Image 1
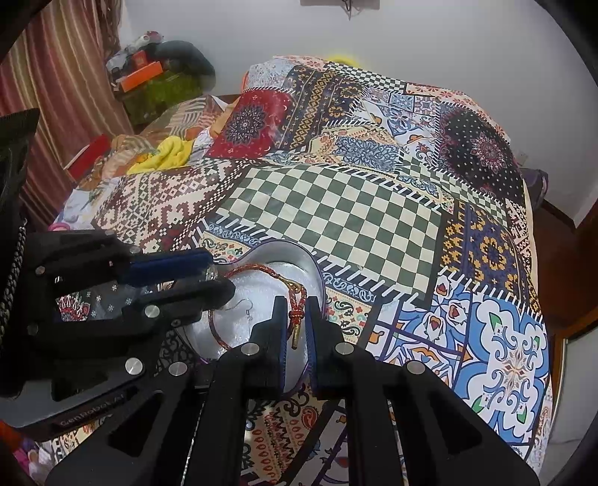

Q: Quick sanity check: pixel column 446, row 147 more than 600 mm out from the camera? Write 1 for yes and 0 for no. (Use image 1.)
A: 0
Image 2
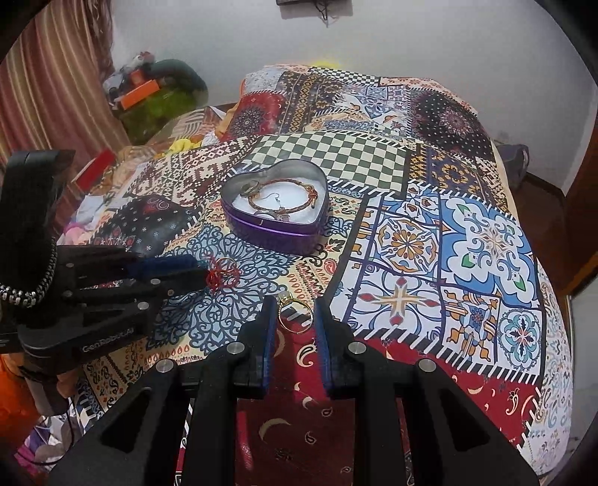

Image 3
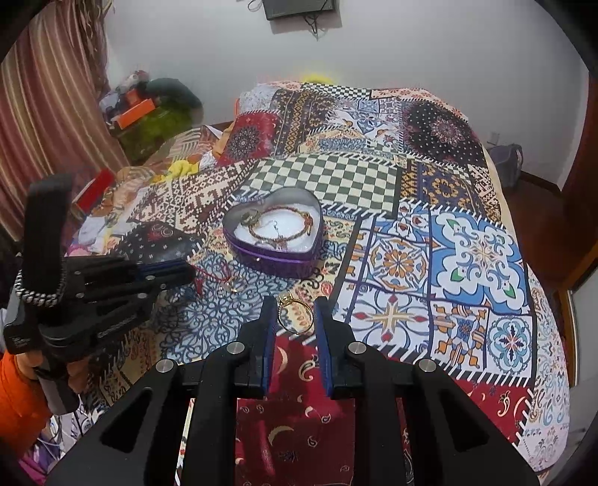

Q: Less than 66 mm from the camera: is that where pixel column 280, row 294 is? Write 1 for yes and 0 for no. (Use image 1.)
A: 0
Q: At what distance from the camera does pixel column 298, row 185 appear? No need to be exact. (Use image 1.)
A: I'd say 217 mm.
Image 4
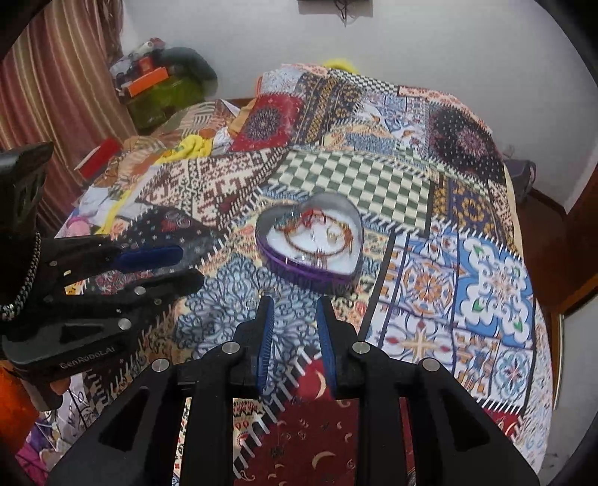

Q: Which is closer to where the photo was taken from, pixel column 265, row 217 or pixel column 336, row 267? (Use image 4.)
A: The closer one is pixel column 336, row 267.
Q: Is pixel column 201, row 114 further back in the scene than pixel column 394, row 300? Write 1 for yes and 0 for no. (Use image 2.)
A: 1
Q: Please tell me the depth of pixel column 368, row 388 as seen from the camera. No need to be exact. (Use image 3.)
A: Looks like 58 mm.
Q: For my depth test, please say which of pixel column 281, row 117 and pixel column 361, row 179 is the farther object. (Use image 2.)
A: Pixel column 281, row 117 is the more distant one.
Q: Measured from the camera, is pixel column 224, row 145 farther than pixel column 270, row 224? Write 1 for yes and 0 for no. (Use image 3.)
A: 1
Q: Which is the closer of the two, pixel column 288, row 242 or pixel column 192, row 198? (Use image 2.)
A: Pixel column 288, row 242, it seems.
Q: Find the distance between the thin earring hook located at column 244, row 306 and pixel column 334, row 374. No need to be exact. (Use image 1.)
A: About 87 mm, straight-line.
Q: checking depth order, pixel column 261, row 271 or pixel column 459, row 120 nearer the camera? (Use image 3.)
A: Pixel column 261, row 271, I think.
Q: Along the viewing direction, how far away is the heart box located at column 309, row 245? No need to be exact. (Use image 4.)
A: 203 mm or so.
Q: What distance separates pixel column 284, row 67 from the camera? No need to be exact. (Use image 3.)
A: Depth: 1114 mm.
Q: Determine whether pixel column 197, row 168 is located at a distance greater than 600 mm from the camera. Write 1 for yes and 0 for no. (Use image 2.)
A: 0
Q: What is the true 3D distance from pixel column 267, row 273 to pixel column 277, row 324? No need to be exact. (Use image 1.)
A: I get 63 mm.
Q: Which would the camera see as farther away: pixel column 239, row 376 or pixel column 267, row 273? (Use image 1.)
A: Pixel column 267, row 273, I'd say.
